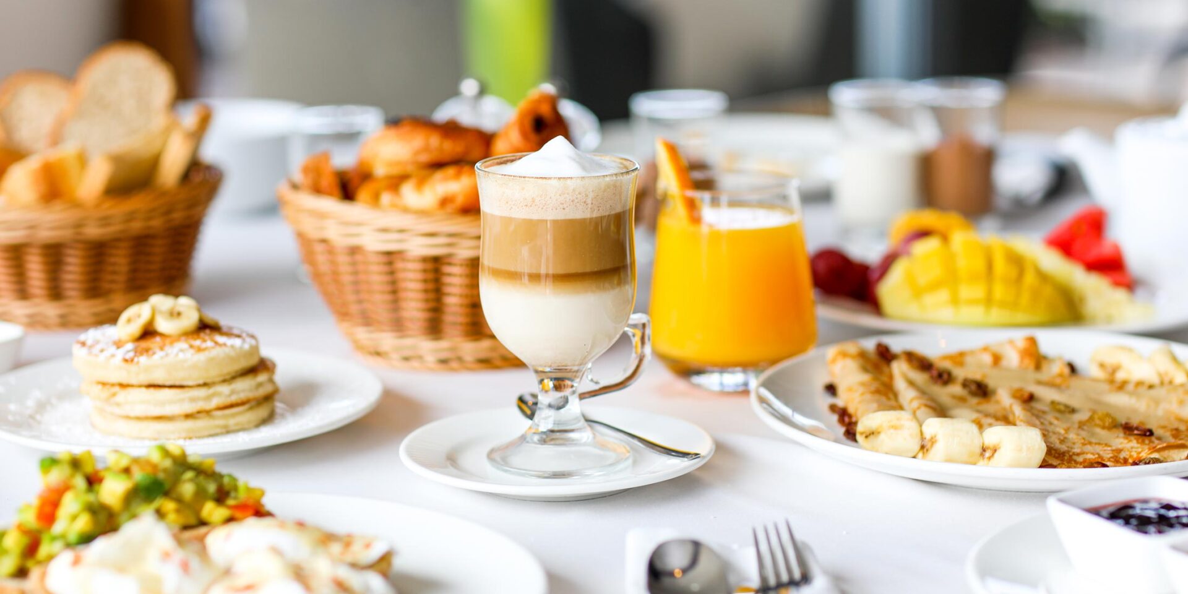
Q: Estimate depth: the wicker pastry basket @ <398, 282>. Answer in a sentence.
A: That's 976 mm.
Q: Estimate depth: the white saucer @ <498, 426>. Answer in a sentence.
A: That's 866 mm.
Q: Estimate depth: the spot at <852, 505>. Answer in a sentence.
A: That's 790 mm.
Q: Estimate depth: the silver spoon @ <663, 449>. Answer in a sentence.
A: That's 826 mm.
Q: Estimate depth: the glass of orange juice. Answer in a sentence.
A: That's 934 mm.
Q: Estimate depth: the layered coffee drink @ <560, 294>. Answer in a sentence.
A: That's 816 mm.
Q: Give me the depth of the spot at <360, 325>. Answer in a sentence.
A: I'd say 1001 mm.
